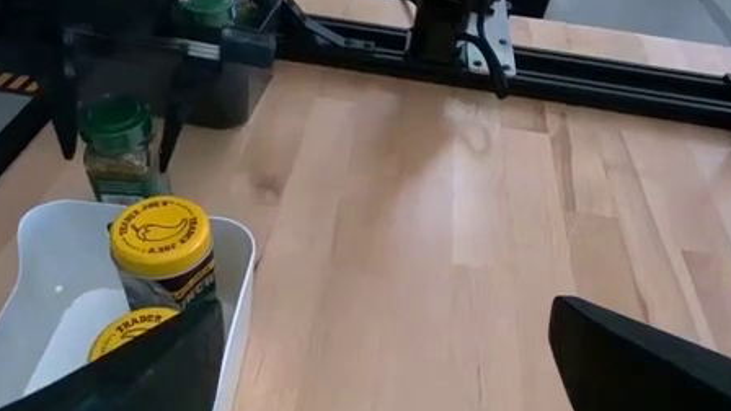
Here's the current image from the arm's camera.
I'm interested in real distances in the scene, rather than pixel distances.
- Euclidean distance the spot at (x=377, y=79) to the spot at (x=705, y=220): 337 mm
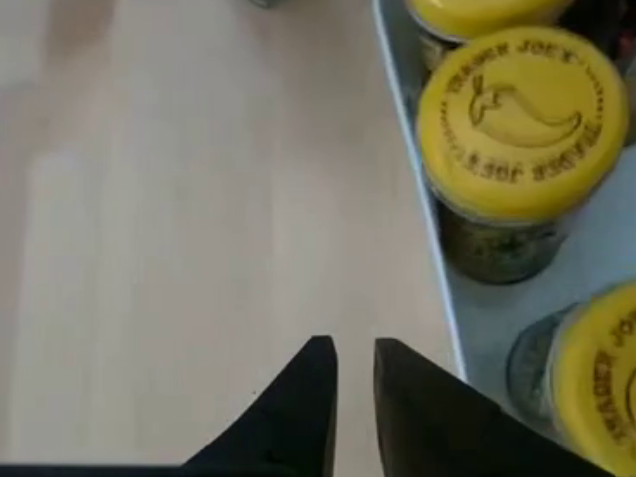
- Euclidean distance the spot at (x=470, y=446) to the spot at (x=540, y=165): 89 mm
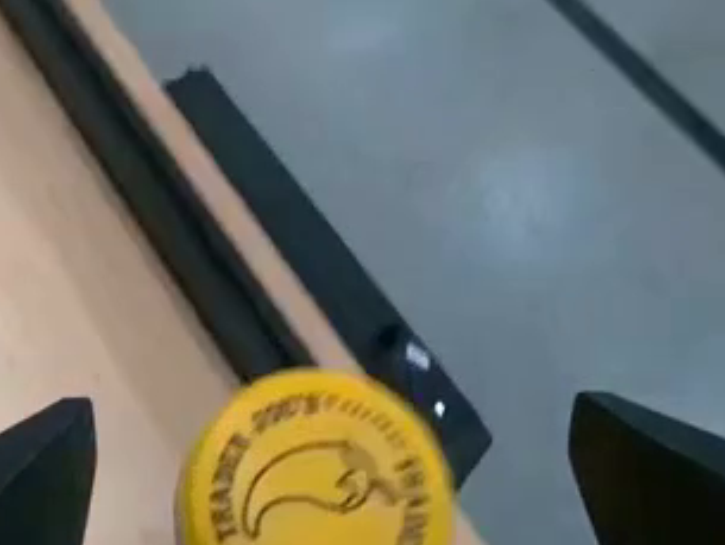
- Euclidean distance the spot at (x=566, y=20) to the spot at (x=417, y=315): 772 mm
